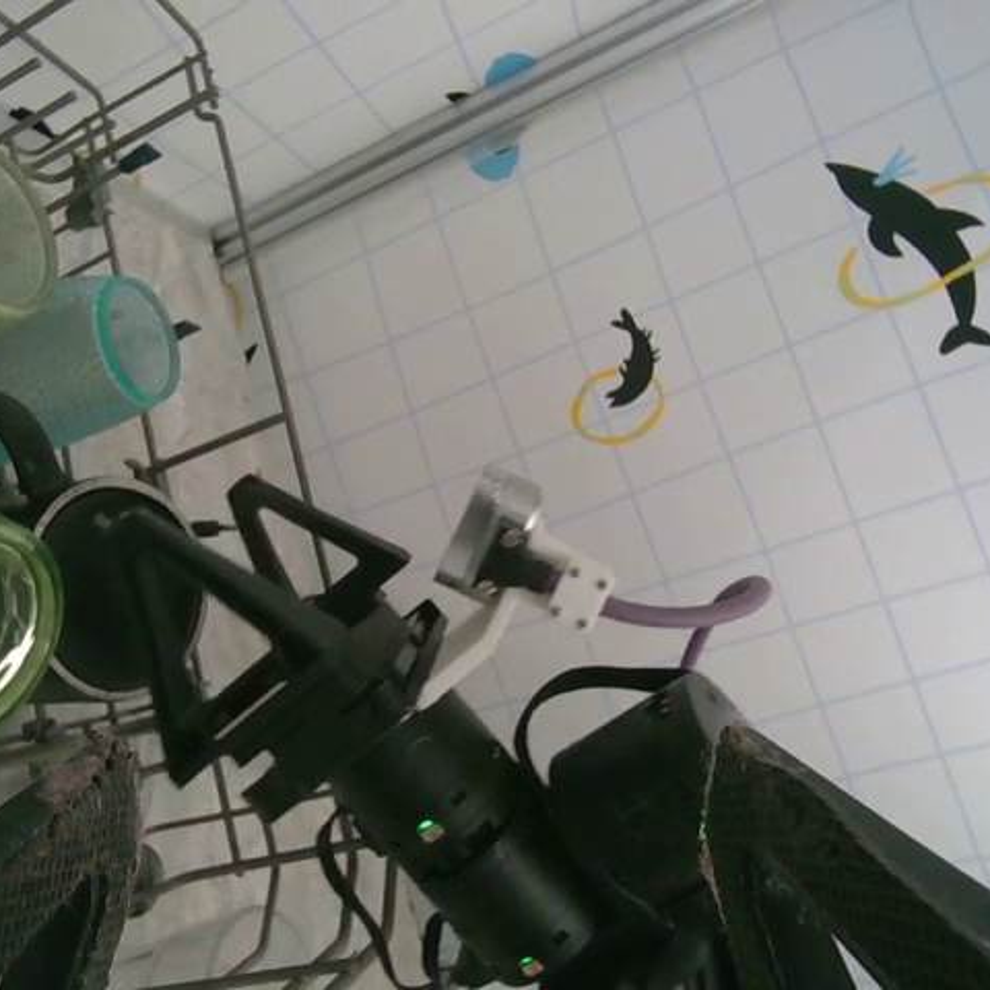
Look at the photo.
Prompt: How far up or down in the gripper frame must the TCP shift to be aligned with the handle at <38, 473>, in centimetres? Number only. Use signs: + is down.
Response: 5

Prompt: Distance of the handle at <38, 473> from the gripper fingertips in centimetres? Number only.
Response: 23

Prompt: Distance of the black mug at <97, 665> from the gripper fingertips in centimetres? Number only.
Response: 21

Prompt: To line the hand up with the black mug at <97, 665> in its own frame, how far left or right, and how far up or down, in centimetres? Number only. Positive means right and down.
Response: -11, 10

